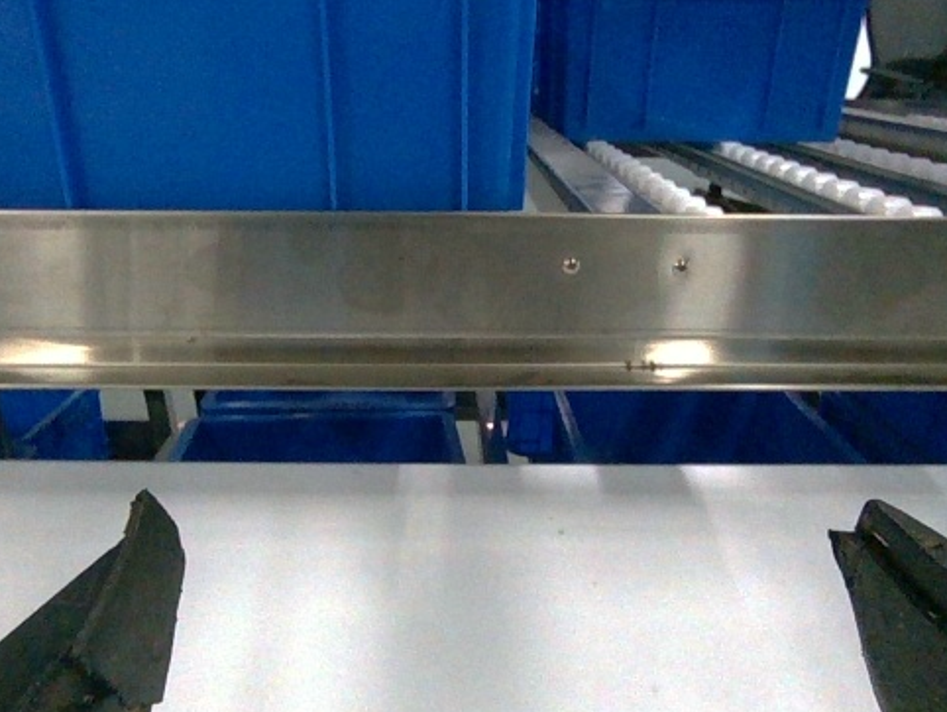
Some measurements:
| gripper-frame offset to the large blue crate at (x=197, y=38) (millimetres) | left 127, up 11, forward 325 |
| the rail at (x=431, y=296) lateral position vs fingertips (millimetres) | left 17 |
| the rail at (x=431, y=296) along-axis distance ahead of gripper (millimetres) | 301 |
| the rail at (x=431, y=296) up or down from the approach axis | down |
